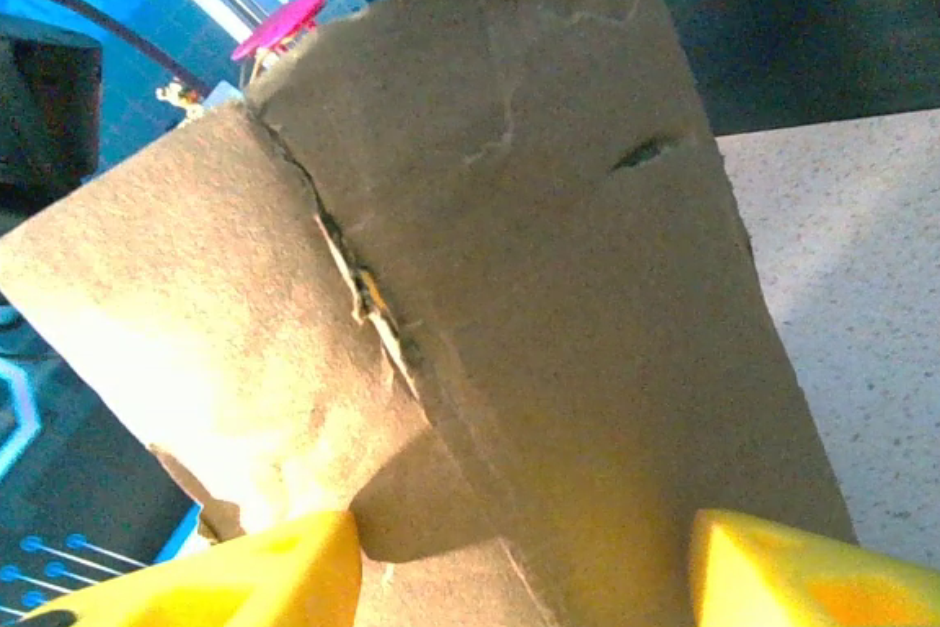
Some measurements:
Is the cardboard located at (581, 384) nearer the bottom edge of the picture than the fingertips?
No.
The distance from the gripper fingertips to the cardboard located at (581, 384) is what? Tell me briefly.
The cardboard located at (581, 384) is located 3 cm from the end effector's fingertips.
